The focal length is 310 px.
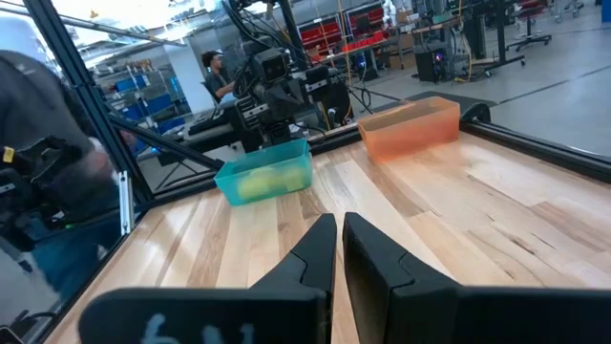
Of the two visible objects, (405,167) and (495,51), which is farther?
(495,51)

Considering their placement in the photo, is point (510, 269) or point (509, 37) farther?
point (509, 37)

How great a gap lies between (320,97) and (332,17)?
158.60 inches

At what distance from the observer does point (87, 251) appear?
2.133ft

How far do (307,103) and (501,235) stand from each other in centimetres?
36.3

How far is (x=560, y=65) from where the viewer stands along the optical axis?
11.565 feet

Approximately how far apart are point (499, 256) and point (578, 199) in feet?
0.44

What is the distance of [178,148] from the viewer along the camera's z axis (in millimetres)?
723

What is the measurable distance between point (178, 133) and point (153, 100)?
3.26 m

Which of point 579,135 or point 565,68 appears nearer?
point 579,135

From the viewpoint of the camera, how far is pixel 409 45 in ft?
14.32

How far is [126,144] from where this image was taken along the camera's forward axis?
71.0cm

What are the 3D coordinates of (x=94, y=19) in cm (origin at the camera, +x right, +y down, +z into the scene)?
(-253.9, -182.7, 364.7)

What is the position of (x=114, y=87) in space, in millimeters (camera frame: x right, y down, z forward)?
(-2431, -1081, 3860)

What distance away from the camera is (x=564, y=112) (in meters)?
2.61

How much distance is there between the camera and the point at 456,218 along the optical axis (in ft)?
1.26

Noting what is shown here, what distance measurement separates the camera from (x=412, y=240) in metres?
0.37

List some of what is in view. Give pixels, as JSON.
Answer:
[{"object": "person", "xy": [215, 71]}]
